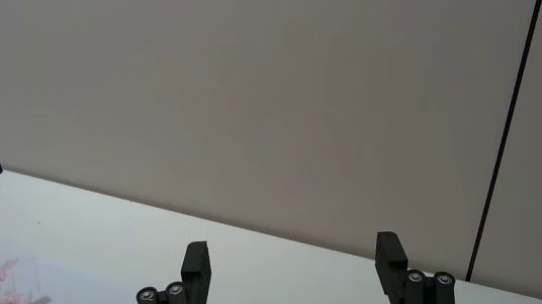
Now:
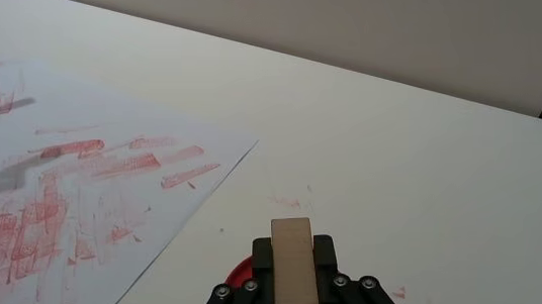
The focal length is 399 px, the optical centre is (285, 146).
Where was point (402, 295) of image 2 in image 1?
out of view
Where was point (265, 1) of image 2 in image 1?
[243, 192]
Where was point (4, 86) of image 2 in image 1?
[22, 286]
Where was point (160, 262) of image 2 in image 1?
out of view
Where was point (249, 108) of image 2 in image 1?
[237, 293]
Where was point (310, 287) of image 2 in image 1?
out of view
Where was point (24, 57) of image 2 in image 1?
[37, 252]
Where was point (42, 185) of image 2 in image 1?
out of view
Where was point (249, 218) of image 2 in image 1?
out of view
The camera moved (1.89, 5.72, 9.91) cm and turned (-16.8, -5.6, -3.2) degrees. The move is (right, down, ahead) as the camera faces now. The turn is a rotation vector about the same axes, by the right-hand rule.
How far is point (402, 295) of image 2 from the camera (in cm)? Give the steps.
In image 1: out of view, so can't triangulate
Depth ≈ 21.4 cm
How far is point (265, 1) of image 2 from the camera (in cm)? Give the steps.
In image 1: (243, 192)
Lens distortion: small
Without the rotation = (243, 192) rotated by (16.8, 5.6, 3.2) degrees = (283, 73)
Parallax in y = 73 − 1 = 72 px
Pixels from centre = 73 − 146 = -73 px
Depth = (focal length × move down − pixels from centre × move ahead) / parallax = (399 × 5.72 − (-73) × 9.91) / 72 = (2282.28 − (-723.43)) / 72 = 3005.71 / 72 = 41.7 cm
